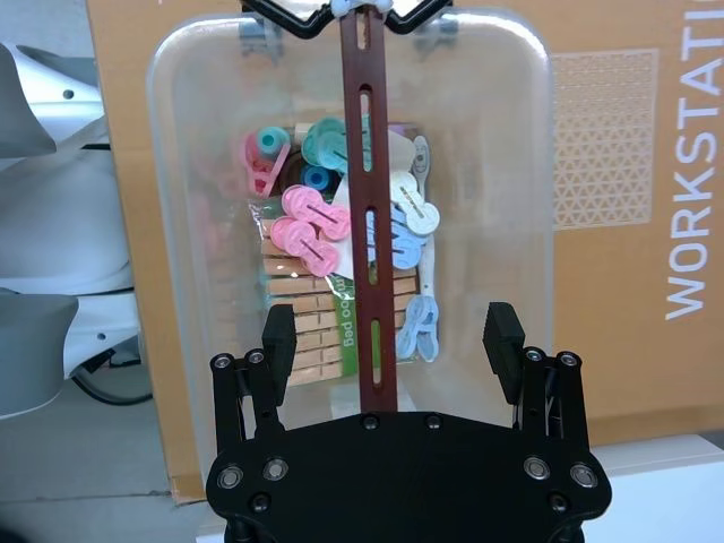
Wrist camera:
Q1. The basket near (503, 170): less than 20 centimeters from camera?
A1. no

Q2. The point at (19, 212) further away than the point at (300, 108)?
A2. yes

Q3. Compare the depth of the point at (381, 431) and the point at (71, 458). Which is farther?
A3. the point at (71, 458)

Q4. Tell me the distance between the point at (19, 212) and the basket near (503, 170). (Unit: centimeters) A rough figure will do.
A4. around 49 centimeters

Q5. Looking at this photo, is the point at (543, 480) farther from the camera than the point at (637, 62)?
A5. no

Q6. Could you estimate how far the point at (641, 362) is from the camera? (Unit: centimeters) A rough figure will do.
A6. around 43 centimeters

